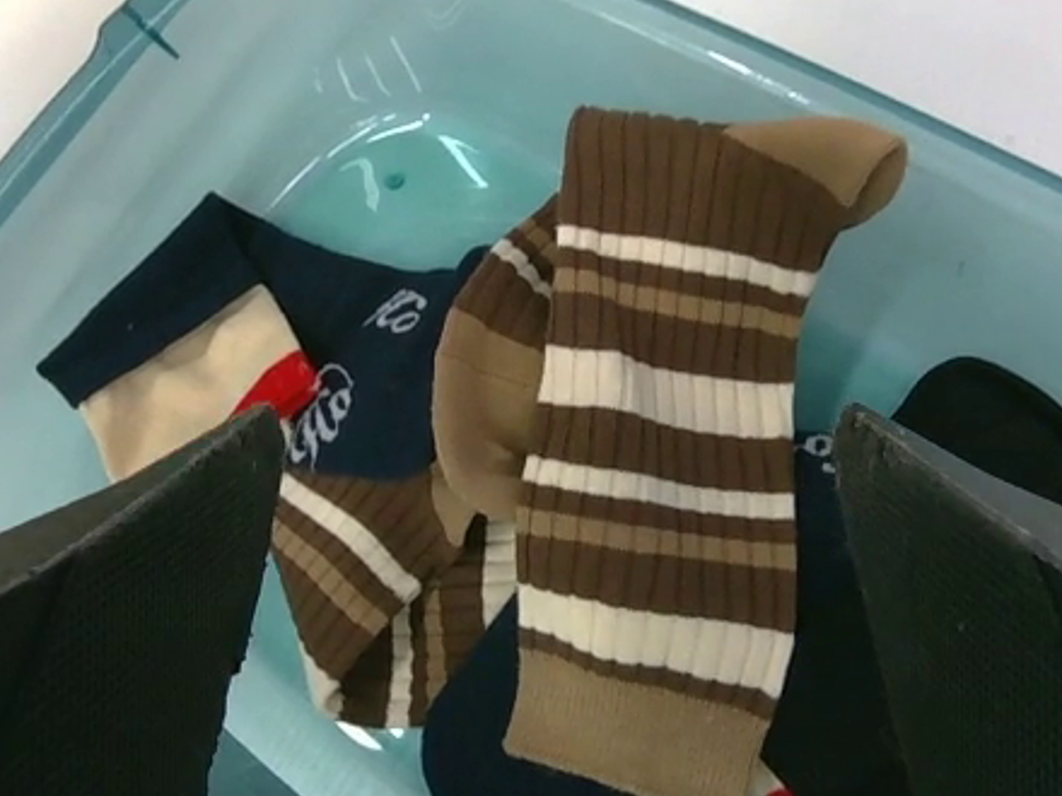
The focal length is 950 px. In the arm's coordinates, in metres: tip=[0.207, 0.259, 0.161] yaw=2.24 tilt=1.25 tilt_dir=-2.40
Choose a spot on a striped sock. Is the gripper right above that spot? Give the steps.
Striped sock: pixel (652, 416)
Going straight down, the gripper lands at: (628, 511)
Offset right in the image ≈ 0.007 m
Offset up in the image ≈ 0.024 m
Image right, in the arm's axes = (cos(yaw), sin(yaw)) = (cos(2.24), sin(2.24)) = (-0.620, 0.784)
Image up, in the arm's axes = (-sin(yaw), cos(yaw)) = (-0.784, -0.620)
Move = offset right × image right + offset up × image up = 0.007 × (-0.620, 0.784) + 0.024 × (-0.784, -0.620) = (-0.023, -0.009) m
Target = tip + move = (0.207, 0.259) + (-0.023, -0.009) = (0.184, 0.250) m
Length of the move = √((-0.023)² + (-0.009)²) = 0.025 m
Lined up (within 0.02 m)? 0.025 ≥ 0.02, so no
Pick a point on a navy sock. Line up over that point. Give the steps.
Navy sock: pixel (363, 367)
Going straight down, the gripper lands at: (628, 511)
Offset right in the image ≈ -0.085 m
Offset up in the image ≈ 0.051 m
Image right, in the arm's axes = (cos(yaw), sin(yaw)) = (cos(2.24), sin(2.24)) = (-0.620, 0.784)
Image up, in the arm's axes = (-sin(yaw), cos(yaw)) = (-0.784, -0.620)
Move = offset right × image right + offset up × image up = -0.085 × (-0.620, 0.784) + 0.051 × (-0.784, -0.620) = (0.013, -0.098) m
Target = tip + move = (0.207, 0.259) + (0.013, -0.098) = (0.220, 0.161) m
Length of the move = √(0.013² + (-0.098)²) = 0.099 m
Lined up to begin with (within 0.02 m)? 0.099 ≥ 0.02, so no
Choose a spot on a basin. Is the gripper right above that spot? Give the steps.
Basin: pixel (42, 199)
Going straight down, the gripper lands at: (628, 511)
Offset right in the image ≈ -0.176 m
Offset up in the image ≈ 0.098 m
Image right, in the arm's axes = (cos(yaw), sin(yaw)) = (cos(2.24), sin(2.24)) = (-0.620, 0.784)
Image up, in the arm's axes = (-sin(yaw), cos(yaw)) = (-0.784, -0.620)
Move = offset right × image right + offset up × image up = -0.176 × (-0.620, 0.784) + 0.098 × (-0.784, -0.620) = (0.032, -0.199) m
Target = tip + move = (0.207, 0.259) + (0.032, -0.199) = (0.239, 0.060) m
Length of the move = √(0.032² + (-0.199)²) = 0.202 m
Lined up (within 0.02 m)? 0.202 ≥ 0.02, so no
